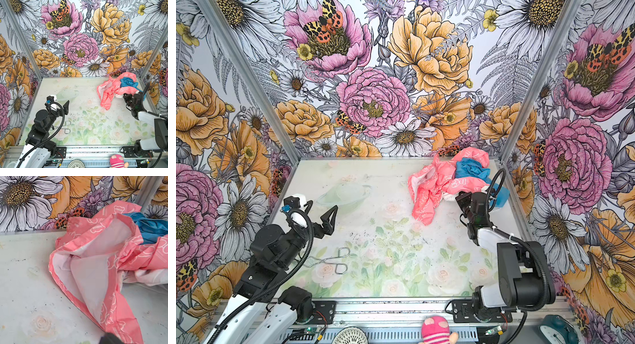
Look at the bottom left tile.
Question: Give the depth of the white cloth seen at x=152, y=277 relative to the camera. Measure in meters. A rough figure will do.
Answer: About 0.55 m

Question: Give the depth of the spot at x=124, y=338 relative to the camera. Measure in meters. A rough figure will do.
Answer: About 0.48 m

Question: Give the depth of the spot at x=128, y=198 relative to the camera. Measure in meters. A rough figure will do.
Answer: About 0.97 m

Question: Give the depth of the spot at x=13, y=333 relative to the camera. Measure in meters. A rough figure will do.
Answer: About 0.41 m

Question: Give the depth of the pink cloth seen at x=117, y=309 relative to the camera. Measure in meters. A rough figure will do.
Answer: About 0.51 m

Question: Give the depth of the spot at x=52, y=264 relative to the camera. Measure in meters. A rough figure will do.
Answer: About 0.57 m

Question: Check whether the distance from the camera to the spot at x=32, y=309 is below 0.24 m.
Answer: No

